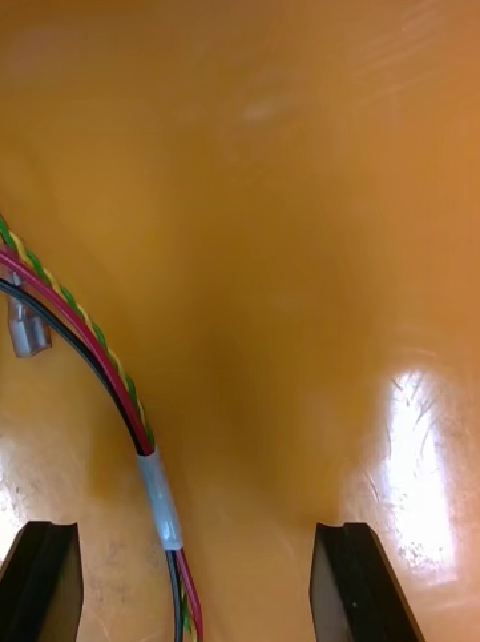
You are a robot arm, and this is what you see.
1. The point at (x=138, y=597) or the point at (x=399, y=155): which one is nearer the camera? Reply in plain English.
The point at (x=399, y=155) is nearer the lens.
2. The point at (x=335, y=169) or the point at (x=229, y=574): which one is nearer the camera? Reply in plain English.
The point at (x=335, y=169) is nearer the lens.
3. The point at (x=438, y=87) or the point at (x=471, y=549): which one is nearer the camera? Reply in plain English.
The point at (x=438, y=87) is nearer the lens.
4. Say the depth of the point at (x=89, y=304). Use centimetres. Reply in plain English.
9.9cm.
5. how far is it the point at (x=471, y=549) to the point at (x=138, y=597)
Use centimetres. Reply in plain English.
Around 7.3cm.
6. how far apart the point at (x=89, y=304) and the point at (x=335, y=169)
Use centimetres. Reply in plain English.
Around 5.2cm, point to point.
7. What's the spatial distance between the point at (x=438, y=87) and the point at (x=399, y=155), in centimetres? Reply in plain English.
~1.2cm
